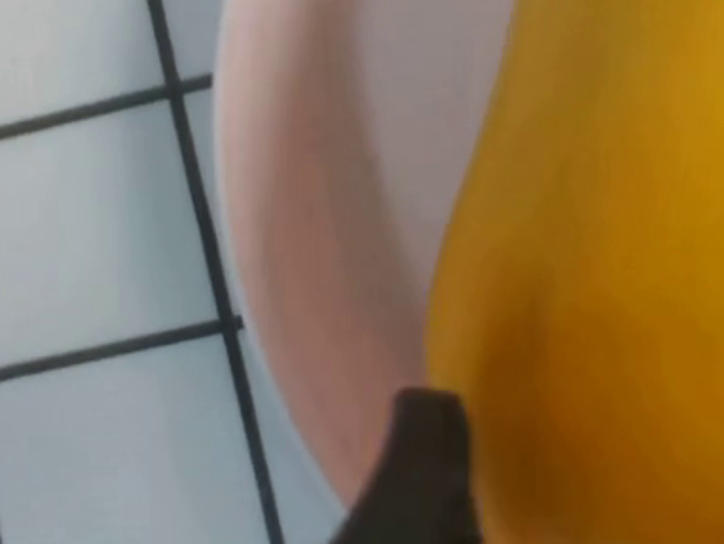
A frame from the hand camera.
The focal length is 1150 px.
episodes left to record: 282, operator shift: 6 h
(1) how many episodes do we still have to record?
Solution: There are 282 episodes left to record.
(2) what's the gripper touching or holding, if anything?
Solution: Looks like the smooth yellow-orange object, grip unclear
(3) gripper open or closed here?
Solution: Can't tell, since only one dark fingertip seems to be in view.
(4) Say the depth of the pink plate at (345, 148). Roughly is fine.
Solution: Roughly 0.18m
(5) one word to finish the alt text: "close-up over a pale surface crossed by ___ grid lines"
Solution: Black
(6) At what distance from the camera does the spot at (224, 501) appear? Roughly is fine.
Solution: Roughly 0.19m
(7) How far are the spot at (224, 501) and the pink plate at (345, 148) from each other? Roughly is fine.
Solution: Roughly 0.06m
